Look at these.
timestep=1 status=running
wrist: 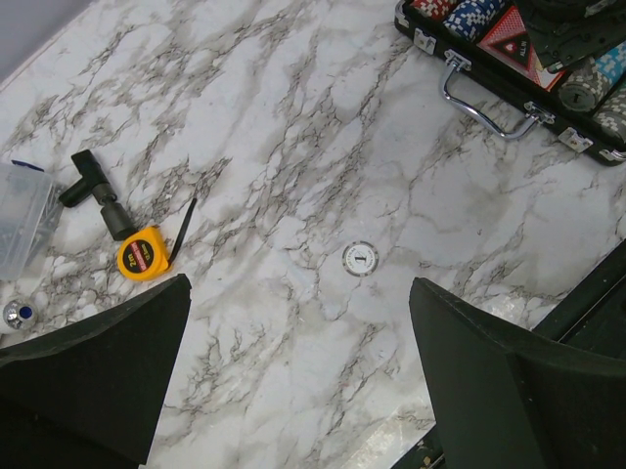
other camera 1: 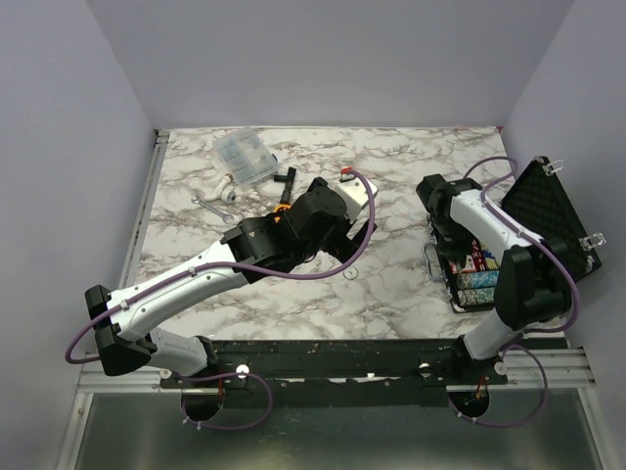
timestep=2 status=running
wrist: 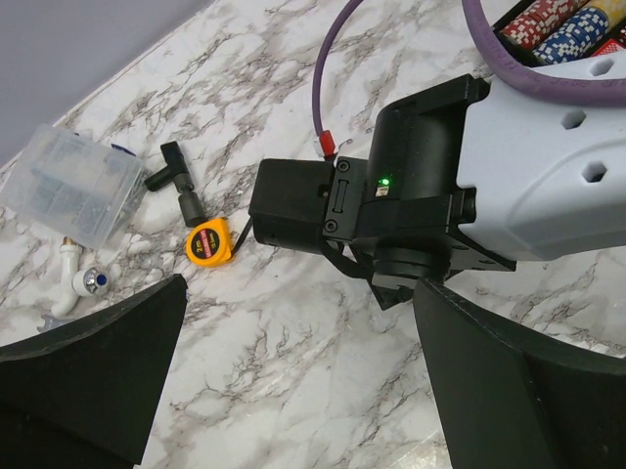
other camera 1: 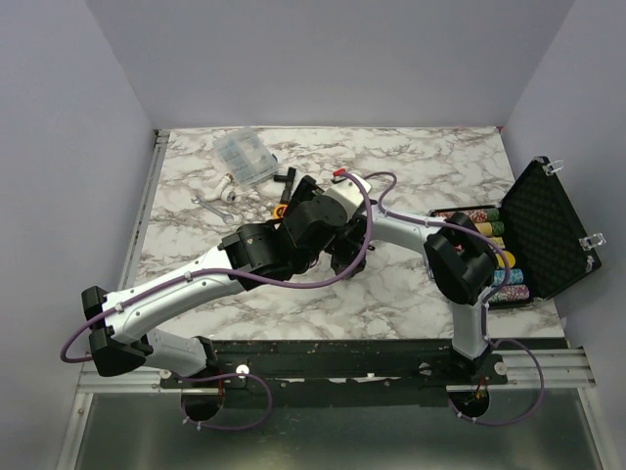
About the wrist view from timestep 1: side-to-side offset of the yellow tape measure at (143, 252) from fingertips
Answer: Left 19.5 cm.
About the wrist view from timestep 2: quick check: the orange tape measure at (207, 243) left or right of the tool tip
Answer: Left.
